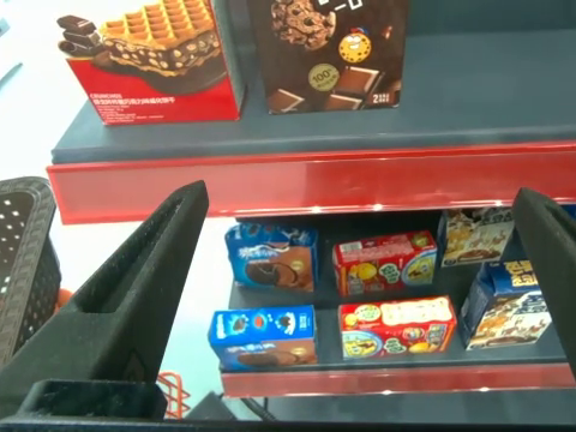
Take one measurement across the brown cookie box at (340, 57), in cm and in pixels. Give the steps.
Actual span ~ 8.5 cm
Edge pixels: (258, 57), (403, 57)
Span in pixels = 403 - 258 = 145 px
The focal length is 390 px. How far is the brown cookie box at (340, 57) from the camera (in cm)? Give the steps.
Distance from the camera = focal length * actual span / span in pixels = 390 * 8.5 / 145 = 22.9 cm
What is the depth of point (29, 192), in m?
0.30
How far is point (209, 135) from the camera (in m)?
0.25
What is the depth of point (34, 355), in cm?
6.9
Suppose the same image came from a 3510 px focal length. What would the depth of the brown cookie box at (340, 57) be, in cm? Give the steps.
Distance from the camera = focal length * actual span / span in pixels = 3510 * 8.5 / 145 = 205.8 cm
